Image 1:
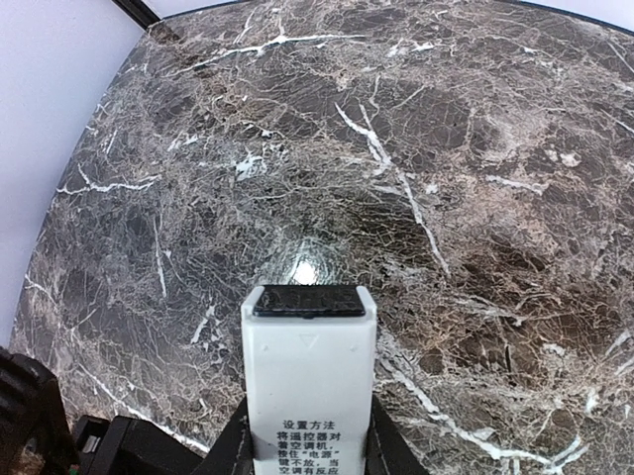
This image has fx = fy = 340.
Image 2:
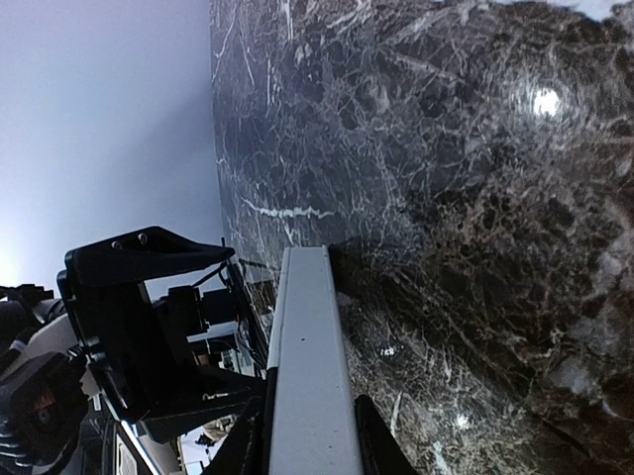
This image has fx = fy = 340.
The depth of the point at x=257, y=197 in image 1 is 281 mm.
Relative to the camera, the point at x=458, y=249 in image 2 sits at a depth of 97 mm.
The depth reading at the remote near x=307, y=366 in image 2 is 96 mm.
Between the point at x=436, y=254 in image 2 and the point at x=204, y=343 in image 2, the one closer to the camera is the point at x=436, y=254 in image 2.
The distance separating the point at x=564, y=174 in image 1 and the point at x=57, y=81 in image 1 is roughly 706 mm.
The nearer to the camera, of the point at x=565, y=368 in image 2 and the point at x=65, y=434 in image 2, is the point at x=565, y=368 in image 2.
